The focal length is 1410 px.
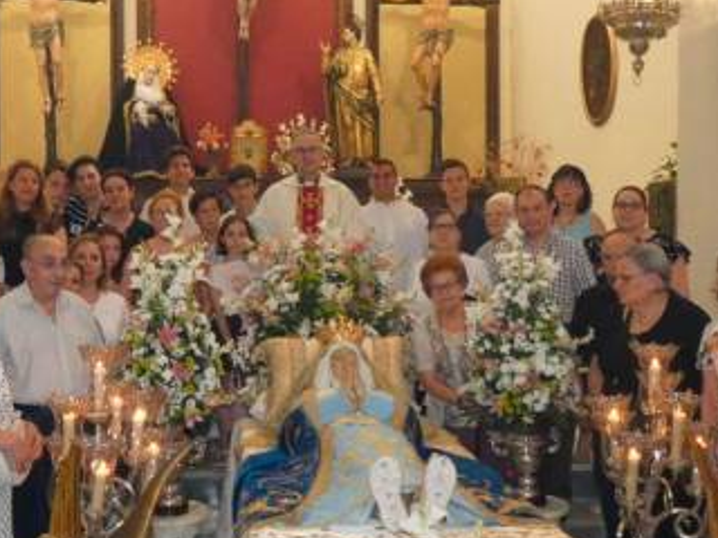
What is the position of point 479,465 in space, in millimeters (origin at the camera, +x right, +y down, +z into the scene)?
(470, 771, 5558)

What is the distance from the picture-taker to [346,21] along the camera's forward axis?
15.1 meters

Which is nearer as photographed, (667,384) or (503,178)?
(667,384)

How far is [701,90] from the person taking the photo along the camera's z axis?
9.54 m

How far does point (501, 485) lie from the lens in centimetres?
541

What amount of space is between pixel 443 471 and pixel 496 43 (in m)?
12.4

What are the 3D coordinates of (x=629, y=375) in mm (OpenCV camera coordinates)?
(1154, 456, 6073)

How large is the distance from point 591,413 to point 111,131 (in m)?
9.61

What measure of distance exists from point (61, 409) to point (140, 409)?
302 mm

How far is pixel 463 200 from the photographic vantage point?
9416 millimetres

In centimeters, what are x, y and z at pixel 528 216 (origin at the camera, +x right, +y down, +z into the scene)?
(92, -29, 772)

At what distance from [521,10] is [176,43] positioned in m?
3.83

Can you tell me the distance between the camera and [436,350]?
678 centimetres

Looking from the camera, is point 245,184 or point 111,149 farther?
point 111,149

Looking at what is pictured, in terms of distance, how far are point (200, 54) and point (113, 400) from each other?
11217 millimetres

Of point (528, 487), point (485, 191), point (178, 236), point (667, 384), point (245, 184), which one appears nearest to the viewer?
point (667, 384)

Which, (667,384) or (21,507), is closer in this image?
(667,384)

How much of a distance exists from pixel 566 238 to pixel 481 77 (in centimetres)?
754

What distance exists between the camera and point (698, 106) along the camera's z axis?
957 centimetres

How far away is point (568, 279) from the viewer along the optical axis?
26.7 feet

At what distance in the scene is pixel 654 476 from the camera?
5.05m

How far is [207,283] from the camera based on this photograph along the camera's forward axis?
7.00m

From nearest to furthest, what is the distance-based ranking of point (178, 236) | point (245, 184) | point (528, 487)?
point (528, 487) → point (178, 236) → point (245, 184)
